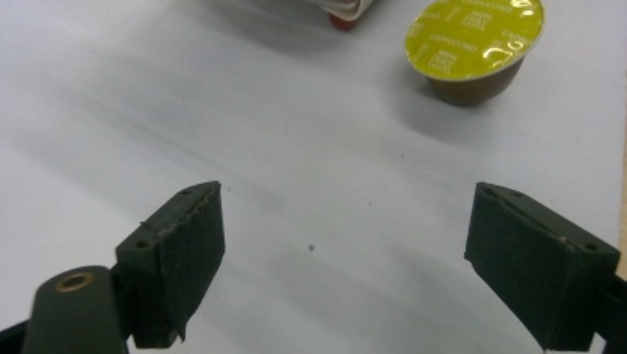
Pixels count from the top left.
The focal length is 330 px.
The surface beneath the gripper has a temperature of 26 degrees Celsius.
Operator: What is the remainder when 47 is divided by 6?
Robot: The remainder is 5.
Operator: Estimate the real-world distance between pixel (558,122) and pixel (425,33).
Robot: about 7.9 centimeters
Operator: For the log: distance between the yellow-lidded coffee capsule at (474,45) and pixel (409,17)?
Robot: about 7.5 centimeters
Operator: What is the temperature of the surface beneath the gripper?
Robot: The temperature of the surface is 26 degrees Celsius.
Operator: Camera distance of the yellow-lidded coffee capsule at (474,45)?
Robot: about 13.7 centimeters
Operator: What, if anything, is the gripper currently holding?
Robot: Nothing; the gripper is open and empty.
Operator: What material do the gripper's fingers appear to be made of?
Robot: Dark plastic or a similar hard material
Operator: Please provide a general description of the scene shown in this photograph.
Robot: Two dark gripper fingers extend into view from the lower corners, over a whitish surface with a few small dark specks. A capsule with a shiny yellow-green lid and a brown body rests near the upper right. Part of another object, pale with a small red portion, is visible at the top edge.
